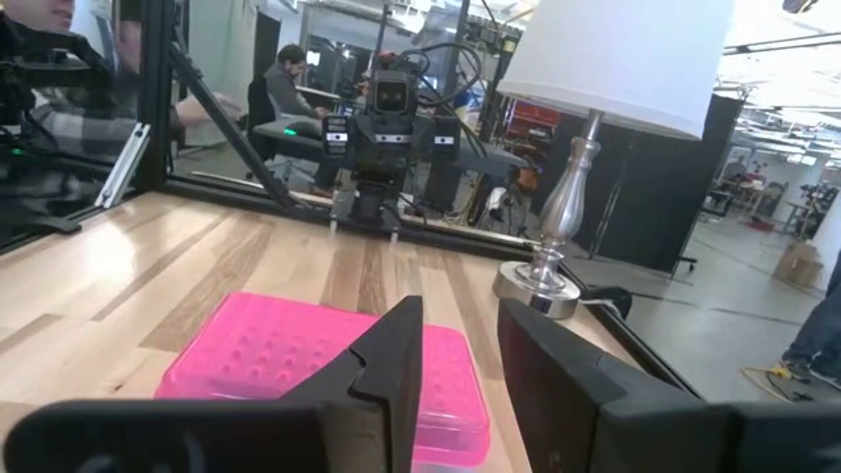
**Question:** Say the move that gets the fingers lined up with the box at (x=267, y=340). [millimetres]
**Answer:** Left by 121 millimeters; down by 119 millimeters.

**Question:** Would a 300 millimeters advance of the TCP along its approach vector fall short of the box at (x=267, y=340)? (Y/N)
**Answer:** N.

